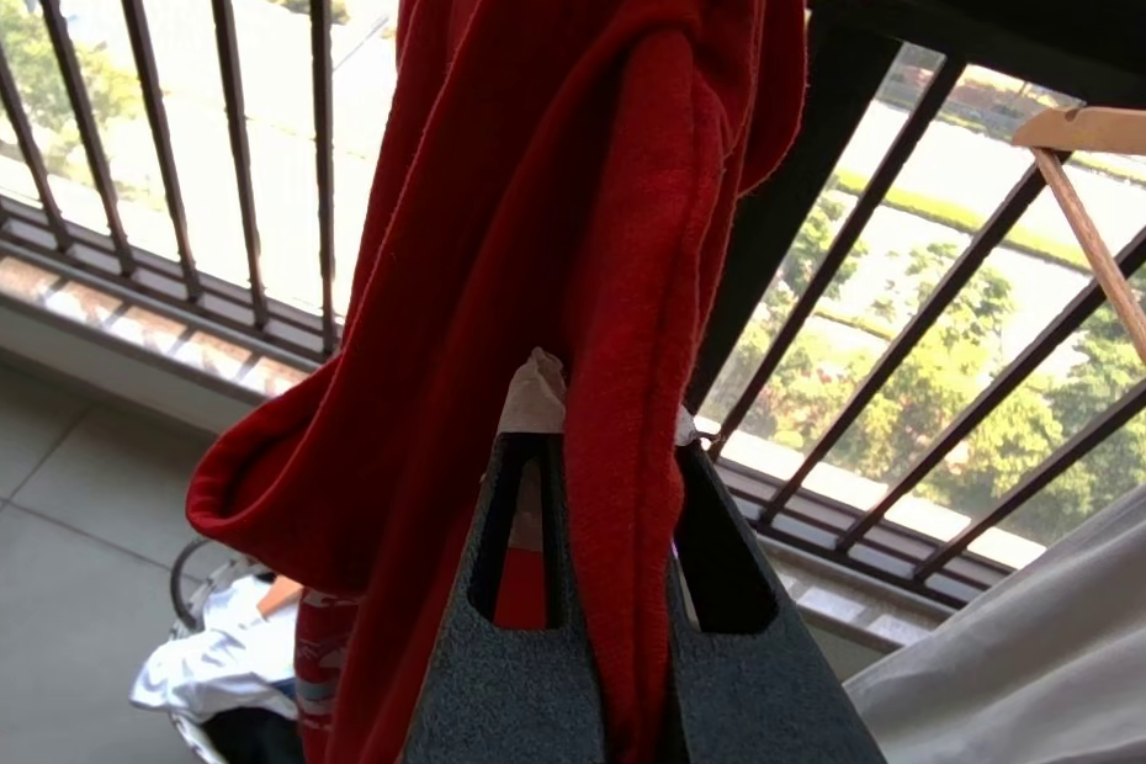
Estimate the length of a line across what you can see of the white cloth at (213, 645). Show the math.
Actual size ≈ 15.5 cm
Edges: (213, 594), (213, 715)
Size in the image = 715 − 594 = 121 px
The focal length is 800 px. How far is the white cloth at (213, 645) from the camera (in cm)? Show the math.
Depth = focal length × actual size / size in the image = 800 × 15.5 / 121 = 102.5 cm
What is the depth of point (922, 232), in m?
0.897
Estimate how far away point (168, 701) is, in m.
0.956
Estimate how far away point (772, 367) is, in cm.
109.2
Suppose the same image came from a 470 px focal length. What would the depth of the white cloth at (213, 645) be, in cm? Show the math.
Depth = focal length × actual size / size in the image = 470 × 15.5 / 121 = 60.2 cm
